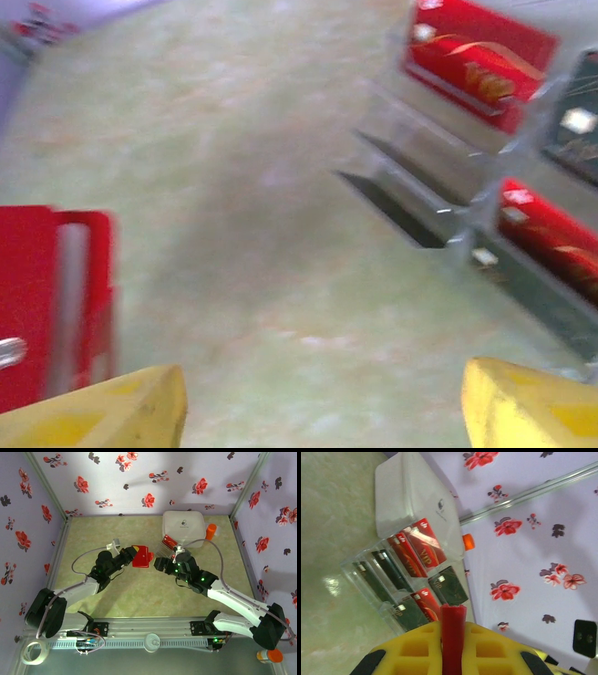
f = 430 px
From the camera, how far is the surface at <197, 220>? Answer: 40.6 cm.
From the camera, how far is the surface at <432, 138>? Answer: 32.8 cm.
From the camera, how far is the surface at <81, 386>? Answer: 15.7 cm.
